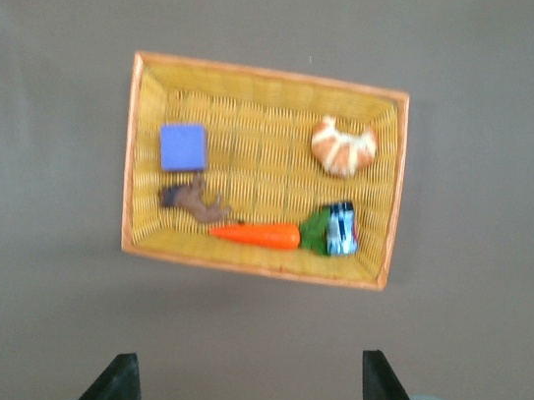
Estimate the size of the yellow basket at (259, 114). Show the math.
Actual size ≈ 39.7 cm
Edges: (126, 152), (400, 192)
Size in pixels = sqrt((400 - 126)^2 + (192 - 152)^2) = 277 px
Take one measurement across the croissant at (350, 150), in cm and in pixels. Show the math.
Actual size ≈ 9.5 cm
Edges: (312, 139), (373, 158)
Size in pixels = sqrt((373 - 312)^2 + (158 - 139)^2) = 64 px
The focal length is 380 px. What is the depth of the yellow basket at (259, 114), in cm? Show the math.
Depth = focal length * actual size / size in pixels = 380 * 39.7 / 277 = 54.5 cm
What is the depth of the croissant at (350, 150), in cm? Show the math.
Depth = focal length * actual size / size in pixels = 380 * 9.5 / 64 = 56.4 cm
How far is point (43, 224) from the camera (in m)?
0.61
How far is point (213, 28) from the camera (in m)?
0.59
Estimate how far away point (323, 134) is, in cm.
56.6
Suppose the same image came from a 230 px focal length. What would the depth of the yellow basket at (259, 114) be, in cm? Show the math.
Depth = focal length * actual size / size in pixels = 230 * 39.7 / 277 = 33.0 cm
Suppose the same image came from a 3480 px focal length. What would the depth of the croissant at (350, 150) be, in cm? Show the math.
Depth = focal length * actual size / size in pixels = 3480 * 9.5 / 64 = 516.6 cm
